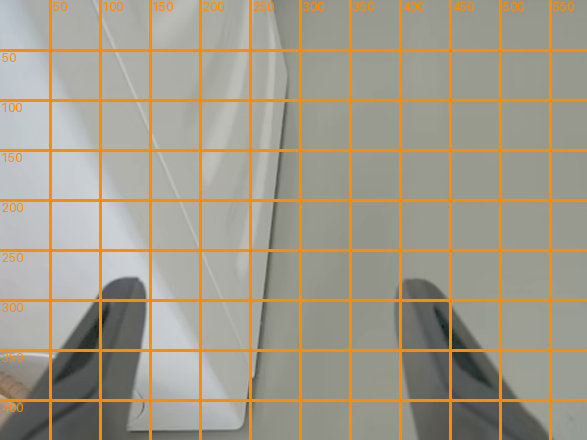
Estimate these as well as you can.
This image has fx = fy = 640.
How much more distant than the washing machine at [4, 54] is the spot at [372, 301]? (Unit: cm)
about 29 centimetres
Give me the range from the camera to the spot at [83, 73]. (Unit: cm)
about 24 centimetres
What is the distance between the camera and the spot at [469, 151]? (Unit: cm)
about 61 centimetres
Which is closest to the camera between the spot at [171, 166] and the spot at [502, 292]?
the spot at [171, 166]
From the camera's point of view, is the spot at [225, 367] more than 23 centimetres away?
yes
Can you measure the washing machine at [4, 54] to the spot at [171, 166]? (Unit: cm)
about 12 centimetres
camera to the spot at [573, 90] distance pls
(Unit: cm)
about 64 centimetres
